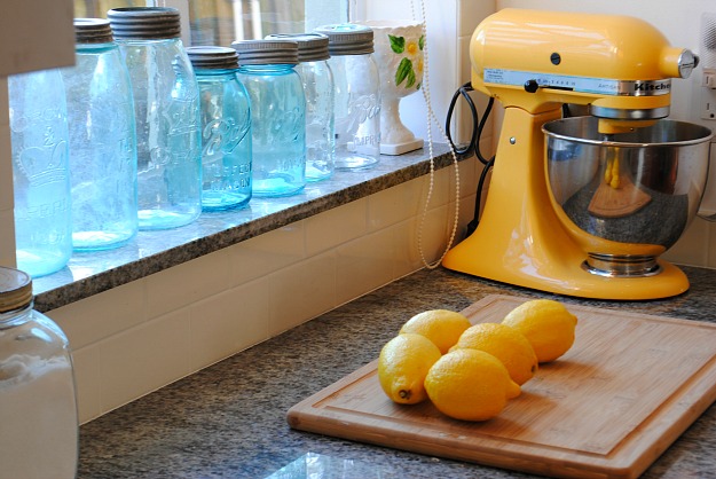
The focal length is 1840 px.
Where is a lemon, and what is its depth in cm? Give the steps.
Location: (470, 385)
Opposite edges: (425, 379), (519, 391)
Span in pixels = √((519 - 425)² + (391 - 379)²) = 95 px
Real span ≈ 9.3 cm
Depth = focal length · real span / span in pixels = 1840 · 9.3 / 95 = 180.1 cm
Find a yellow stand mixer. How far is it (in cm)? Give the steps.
Location: (520, 167)
Opposite edges: (557, 291), (575, 14)
Span in pixels = √((575 - 557)² + (291 - 14)²) = 278 px
Real span ≈ 34.0 cm
Depth = focal length · real span / span in pixels = 1840 · 34.0 / 278 = 225.0 cm
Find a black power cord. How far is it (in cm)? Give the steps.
Location: (472, 142)
Opposite edges: (466, 83), (477, 227)
Span in pixels = √((477 - 466)² + (227 - 83)²) = 144 px
Real span ≈ 18.9 cm
Depth = focal length · real span / span in pixels = 1840 · 18.9 / 144 = 241.5 cm
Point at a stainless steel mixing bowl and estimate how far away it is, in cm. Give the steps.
Location: (635, 191)
Opposite edges: (551, 193), (705, 183)
Span in pixels = √((705 - 551)² + (193 - 183)²) = 154 px
Real span ≈ 18.4 cm
Depth = focal length · real span / span in pixels = 1840 · 18.4 / 154 = 219.8 cm
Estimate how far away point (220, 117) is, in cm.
207.4
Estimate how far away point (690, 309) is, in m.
2.196
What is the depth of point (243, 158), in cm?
209.5
